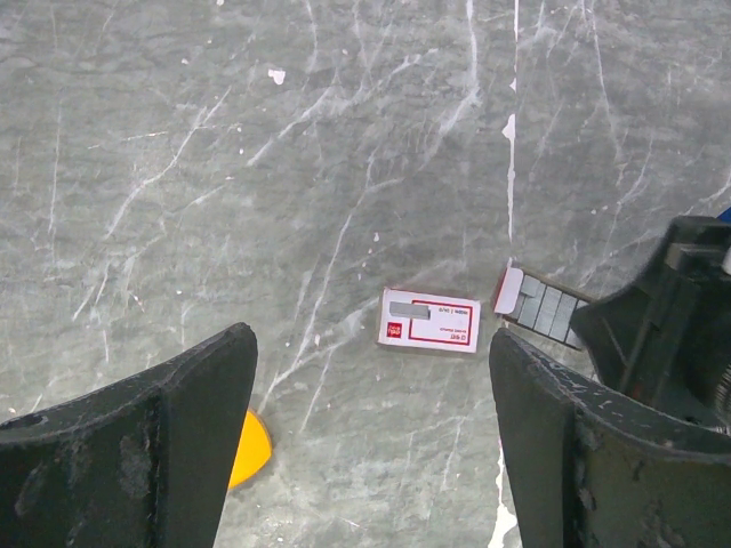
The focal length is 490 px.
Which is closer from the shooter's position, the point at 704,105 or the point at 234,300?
the point at 234,300

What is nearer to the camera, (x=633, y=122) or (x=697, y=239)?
(x=697, y=239)

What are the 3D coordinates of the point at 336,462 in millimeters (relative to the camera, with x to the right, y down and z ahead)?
(-19, 127, 331)

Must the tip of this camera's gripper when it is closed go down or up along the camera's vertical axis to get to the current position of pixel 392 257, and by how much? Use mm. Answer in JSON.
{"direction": "up", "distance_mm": 30}

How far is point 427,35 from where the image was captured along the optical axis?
1.237ft

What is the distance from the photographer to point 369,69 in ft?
1.206

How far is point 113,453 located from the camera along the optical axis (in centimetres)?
7.6

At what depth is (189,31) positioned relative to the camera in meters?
0.354

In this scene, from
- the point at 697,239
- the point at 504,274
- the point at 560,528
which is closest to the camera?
the point at 560,528

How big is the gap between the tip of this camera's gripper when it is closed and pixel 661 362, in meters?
0.142

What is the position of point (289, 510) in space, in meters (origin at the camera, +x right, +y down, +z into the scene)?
(-0.049, 0.155, 0.323)

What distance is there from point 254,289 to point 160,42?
18.5cm

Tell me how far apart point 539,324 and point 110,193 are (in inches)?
12.21

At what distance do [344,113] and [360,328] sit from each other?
6.14 inches

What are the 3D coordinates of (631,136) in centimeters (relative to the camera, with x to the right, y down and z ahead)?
(21.7, -11.2, 39.0)

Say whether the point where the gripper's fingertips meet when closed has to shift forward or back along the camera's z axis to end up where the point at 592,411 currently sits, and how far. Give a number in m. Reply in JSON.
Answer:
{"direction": "back", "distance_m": 0.068}

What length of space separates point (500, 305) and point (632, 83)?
0.226 m

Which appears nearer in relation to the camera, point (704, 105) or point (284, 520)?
point (284, 520)

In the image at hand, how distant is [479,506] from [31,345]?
31.3 cm

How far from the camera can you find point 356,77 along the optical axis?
36.6 cm

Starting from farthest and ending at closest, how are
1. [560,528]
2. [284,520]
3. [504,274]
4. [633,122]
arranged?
[633,122]
[504,274]
[284,520]
[560,528]

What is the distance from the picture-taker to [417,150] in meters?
0.365

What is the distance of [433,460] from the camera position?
33.9cm

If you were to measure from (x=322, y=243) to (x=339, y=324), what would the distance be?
5.8 cm

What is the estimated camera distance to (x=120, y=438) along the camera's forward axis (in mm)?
77

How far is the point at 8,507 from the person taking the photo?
0.058m

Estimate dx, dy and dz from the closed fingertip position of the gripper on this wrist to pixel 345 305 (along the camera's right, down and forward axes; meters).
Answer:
(-0.015, 0.003, 0.195)
